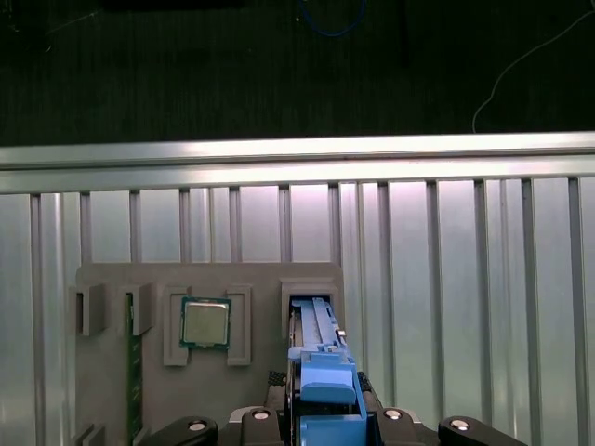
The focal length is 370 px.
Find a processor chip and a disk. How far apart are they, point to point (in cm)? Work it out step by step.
Processor chip: pixel (204, 323), depth ≈ 27.1 cm
Disk: pixel (320, 373), depth ≈ 12.6 cm
Gap in the image plane ≈ 8.0 cm
Depth gap = 27.1 - 12.6 = 14.5 cm
Distance = √(gap in the image plane² + depth gap²) = √(8.0² + 14.5²) = 16.6 cm
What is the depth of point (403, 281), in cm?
29.5
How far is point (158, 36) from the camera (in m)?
1.091
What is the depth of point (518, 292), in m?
0.297
